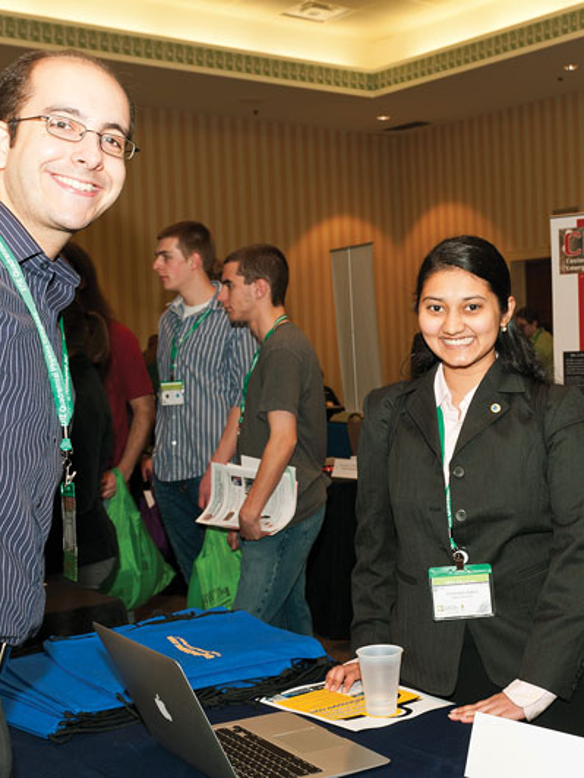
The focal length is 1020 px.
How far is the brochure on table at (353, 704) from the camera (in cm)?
174.8
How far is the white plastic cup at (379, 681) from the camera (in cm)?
166.8
